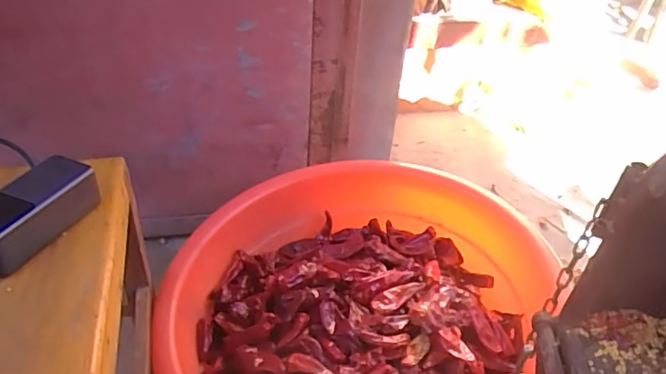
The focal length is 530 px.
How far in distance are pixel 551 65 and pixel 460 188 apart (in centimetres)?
74.7

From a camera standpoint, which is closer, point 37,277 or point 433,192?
point 37,277

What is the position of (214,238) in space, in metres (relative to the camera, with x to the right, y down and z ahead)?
(-0.184, 0.081, 0.842)

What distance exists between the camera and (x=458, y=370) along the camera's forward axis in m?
0.712

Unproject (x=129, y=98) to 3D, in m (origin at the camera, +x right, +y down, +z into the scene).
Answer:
(-0.337, -0.147, 0.901)

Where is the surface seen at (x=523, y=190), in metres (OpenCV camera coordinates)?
(0.454, 0.009, 1.230)

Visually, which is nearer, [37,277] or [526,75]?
[37,277]

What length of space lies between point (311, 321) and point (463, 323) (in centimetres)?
22.4

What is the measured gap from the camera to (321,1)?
33.33 inches

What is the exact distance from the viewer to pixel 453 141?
4.454ft

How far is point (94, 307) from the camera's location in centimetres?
47.9

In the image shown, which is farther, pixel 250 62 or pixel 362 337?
pixel 250 62

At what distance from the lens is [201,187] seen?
1045 mm

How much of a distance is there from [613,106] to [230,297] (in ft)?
4.350

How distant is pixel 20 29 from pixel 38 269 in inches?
19.29

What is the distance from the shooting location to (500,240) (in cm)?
84.8

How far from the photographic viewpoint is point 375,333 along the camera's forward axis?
71.2 centimetres

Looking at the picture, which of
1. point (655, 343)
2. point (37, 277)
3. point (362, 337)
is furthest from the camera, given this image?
point (362, 337)

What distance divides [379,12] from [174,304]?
0.593 metres

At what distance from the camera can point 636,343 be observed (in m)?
0.444

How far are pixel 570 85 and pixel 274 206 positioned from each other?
1.009 meters

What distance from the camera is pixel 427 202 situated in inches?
36.94

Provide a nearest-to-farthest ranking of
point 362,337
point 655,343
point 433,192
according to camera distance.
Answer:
point 655,343 < point 362,337 < point 433,192
